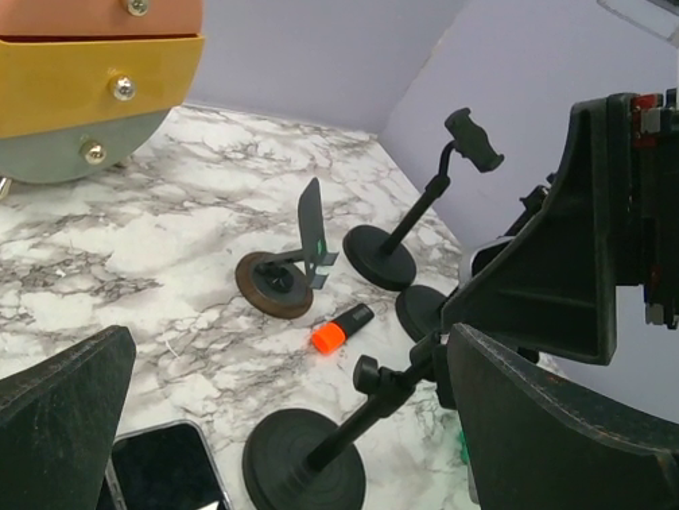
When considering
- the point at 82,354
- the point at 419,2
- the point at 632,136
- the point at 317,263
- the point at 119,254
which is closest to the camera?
the point at 82,354

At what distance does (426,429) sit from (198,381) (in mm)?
251

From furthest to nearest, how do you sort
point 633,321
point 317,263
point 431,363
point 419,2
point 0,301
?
point 419,2 → point 633,321 → point 317,263 → point 0,301 → point 431,363

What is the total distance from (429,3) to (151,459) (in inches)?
31.74

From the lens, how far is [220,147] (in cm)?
73.4

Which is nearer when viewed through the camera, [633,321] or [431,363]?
[431,363]

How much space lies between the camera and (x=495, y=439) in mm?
113

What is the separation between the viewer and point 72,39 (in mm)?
403

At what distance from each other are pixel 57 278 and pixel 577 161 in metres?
0.42

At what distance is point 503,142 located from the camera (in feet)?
2.89

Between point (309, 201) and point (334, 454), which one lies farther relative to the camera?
point (309, 201)

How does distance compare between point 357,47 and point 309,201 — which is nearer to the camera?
point 309,201

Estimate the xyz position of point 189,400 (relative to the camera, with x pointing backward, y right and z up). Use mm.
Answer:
(-437, -127, -122)

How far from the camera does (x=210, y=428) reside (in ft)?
1.41

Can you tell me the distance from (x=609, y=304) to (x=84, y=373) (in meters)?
0.18

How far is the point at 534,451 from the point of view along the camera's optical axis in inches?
3.69

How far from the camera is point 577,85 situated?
0.78 metres

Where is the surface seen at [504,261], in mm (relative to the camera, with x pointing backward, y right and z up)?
(-236, 72, -3)

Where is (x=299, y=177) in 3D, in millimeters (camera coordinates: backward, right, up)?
(-787, -60, 115)

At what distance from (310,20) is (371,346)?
49.1 cm

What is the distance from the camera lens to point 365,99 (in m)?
0.98

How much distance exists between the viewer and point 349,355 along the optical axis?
576 mm

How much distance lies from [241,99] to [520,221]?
1.551ft
